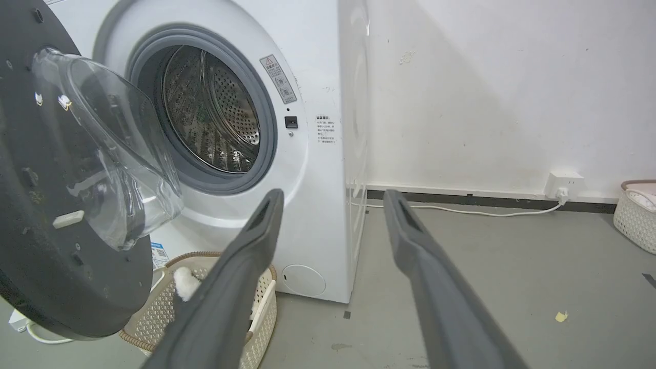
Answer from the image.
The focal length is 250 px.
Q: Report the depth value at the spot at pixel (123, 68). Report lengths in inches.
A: 19in.
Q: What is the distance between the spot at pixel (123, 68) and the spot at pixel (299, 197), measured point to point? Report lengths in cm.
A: 43cm.
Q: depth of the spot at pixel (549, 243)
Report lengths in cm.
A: 77cm.
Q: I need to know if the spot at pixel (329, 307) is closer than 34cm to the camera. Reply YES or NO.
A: NO.
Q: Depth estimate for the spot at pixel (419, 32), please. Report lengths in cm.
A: 75cm.
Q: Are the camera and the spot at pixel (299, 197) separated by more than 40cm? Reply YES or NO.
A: YES.
